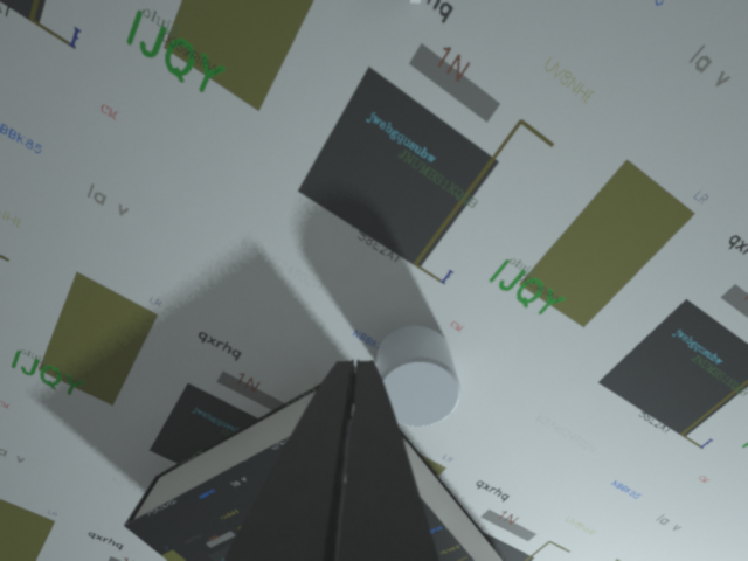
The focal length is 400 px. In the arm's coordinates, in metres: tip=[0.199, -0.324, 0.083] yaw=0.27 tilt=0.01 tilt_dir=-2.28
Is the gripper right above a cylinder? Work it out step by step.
Cylinder: pixel (418, 375)
Spot straight below the gripper: (364, 296)
Gap right in the picture ≈ 0.024 m
Gap up in the picture ≈ -0.023 m
Picture right, in the arm's axes = (cos(yaw), sin(yaw)) = (cos(0.27), sin(0.27)) = (0.964, 0.267)
Picture up, in the arm's axes = (-sin(yaw), cos(yaw)) = (-0.267, 0.964)
Move = gap right × picture right + gap up × picture up = 0.024 × (0.964, 0.267) + (-0.023) × (-0.267, 0.964) = (0.029, -0.016) m
New position = tip + move = (0.199, -0.324) + (0.029, -0.016) = (0.228, -0.340) m
Length of the move = √(0.029² + (-0.016)²) = 0.033 m
Lined up (within 0.02 m)? 0.033 ≥ 0.02, so no
